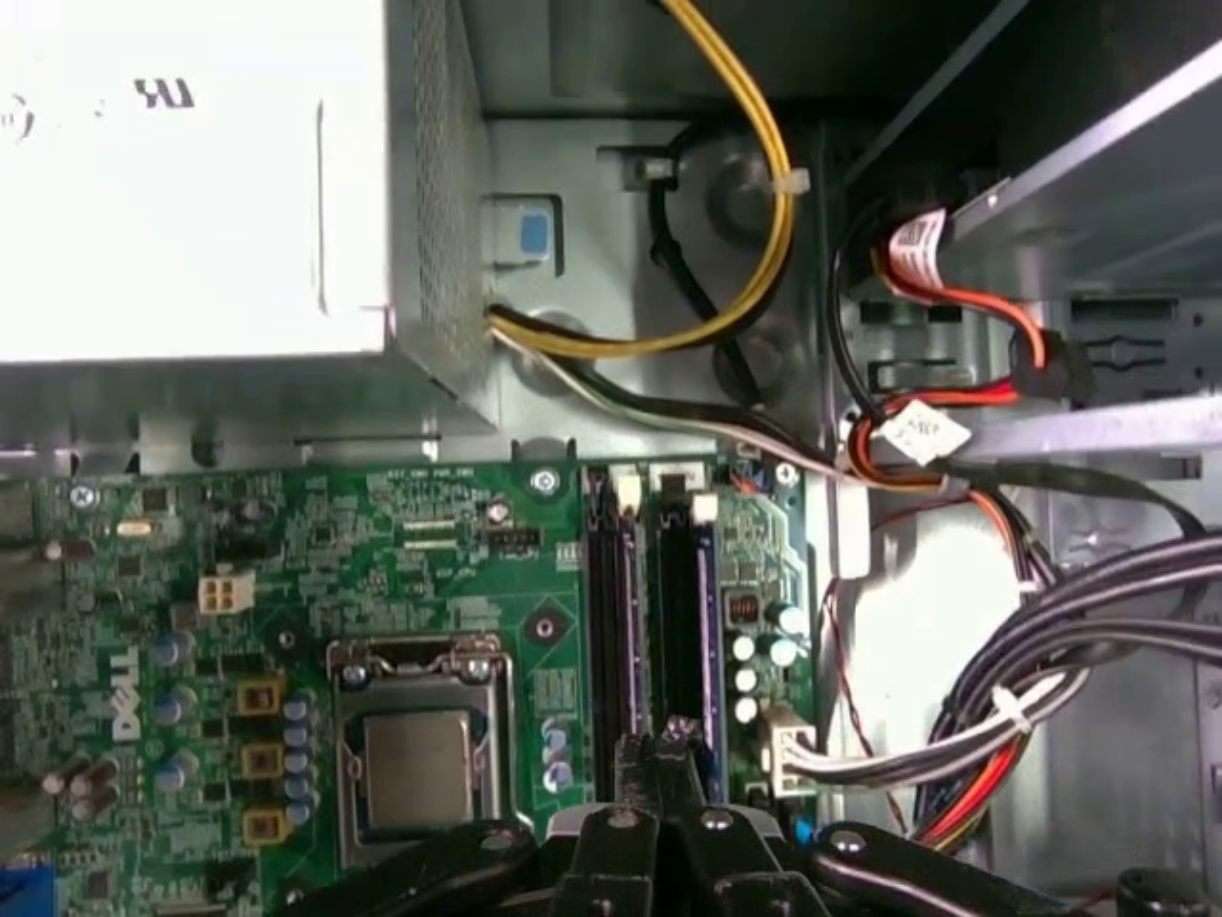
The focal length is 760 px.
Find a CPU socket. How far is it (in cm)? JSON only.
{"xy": [426, 753], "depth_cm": 21.6}
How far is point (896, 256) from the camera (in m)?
0.181
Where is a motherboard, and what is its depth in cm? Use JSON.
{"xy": [273, 677], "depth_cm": 21.6}
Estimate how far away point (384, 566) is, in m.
0.222
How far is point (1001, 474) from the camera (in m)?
0.168
